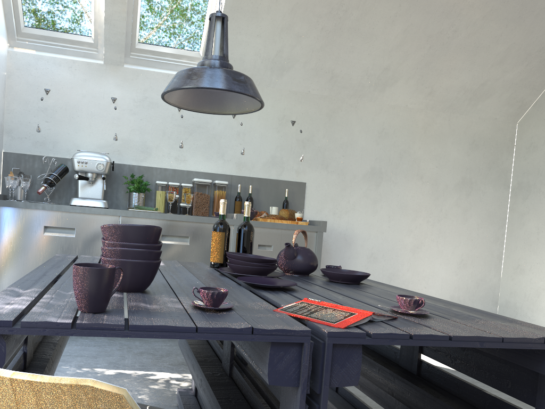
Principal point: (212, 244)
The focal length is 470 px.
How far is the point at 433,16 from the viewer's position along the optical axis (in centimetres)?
411

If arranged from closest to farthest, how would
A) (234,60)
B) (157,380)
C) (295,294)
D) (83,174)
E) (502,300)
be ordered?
(295,294) < (157,380) < (83,174) < (234,60) < (502,300)

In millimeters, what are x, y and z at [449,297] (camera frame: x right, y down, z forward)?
(2563, 588, 5100)

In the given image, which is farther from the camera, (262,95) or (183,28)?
(262,95)

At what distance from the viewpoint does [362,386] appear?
239 cm

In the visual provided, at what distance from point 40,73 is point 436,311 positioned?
3.84 m

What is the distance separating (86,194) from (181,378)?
1899 millimetres

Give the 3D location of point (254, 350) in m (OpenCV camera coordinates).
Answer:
(0.10, 0.28, 1.21)

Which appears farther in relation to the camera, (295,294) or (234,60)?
(234,60)

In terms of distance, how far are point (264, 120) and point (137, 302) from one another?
363cm

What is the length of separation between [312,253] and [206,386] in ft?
2.98

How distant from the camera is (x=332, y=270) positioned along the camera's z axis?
2279mm

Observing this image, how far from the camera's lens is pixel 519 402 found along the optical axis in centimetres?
305

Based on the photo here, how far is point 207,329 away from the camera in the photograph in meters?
1.05

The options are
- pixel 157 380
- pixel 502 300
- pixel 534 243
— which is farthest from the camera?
pixel 502 300

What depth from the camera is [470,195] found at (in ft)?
16.6

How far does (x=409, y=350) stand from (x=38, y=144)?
11.5 ft

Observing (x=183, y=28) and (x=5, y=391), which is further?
(x=183, y=28)

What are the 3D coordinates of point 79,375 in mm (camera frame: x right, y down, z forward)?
(-850, 816, 2892)

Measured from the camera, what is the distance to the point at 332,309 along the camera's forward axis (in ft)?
4.28

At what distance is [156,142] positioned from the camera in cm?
437

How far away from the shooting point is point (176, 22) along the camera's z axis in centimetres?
416

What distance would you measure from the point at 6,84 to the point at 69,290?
338 cm
